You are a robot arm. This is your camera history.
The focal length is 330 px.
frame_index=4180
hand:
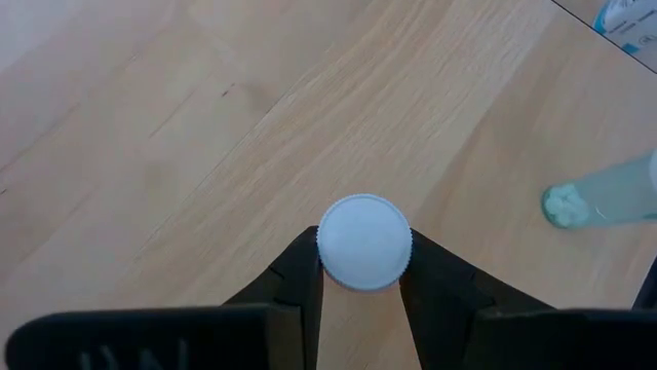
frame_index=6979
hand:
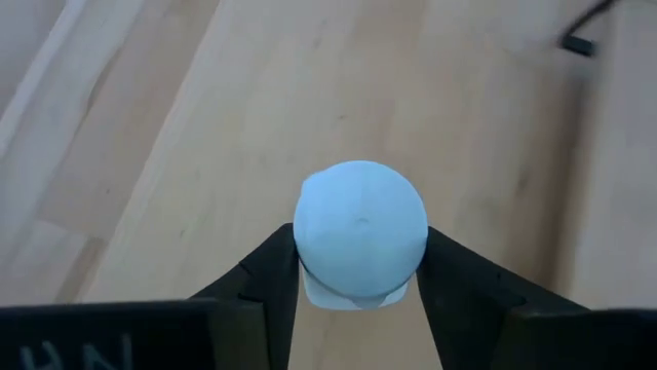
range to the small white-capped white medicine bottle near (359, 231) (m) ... 0.091
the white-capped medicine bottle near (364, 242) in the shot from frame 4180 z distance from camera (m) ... 0.090
